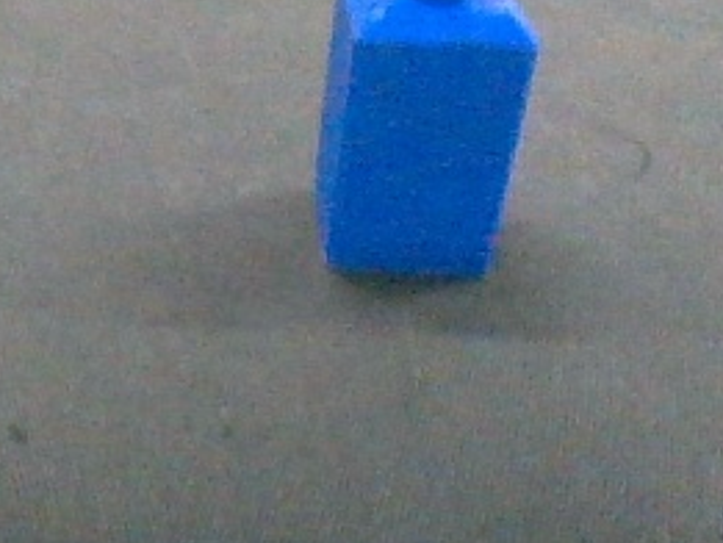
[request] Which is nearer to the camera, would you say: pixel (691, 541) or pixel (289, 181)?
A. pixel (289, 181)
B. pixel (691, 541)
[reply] B
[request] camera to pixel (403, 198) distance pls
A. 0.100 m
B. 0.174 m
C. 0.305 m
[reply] C
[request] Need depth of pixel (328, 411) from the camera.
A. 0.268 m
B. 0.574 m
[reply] A
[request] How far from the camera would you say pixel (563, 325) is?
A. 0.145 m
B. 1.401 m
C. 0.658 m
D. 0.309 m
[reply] D
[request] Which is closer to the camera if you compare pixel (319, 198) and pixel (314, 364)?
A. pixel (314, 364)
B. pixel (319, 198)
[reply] A
